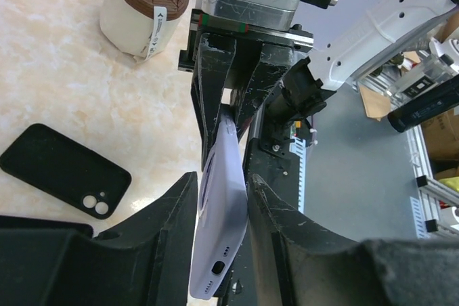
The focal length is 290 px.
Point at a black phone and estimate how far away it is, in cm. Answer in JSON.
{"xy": [45, 158], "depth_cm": 37.9}
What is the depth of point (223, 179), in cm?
16.3
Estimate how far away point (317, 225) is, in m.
0.08
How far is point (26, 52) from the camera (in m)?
0.43
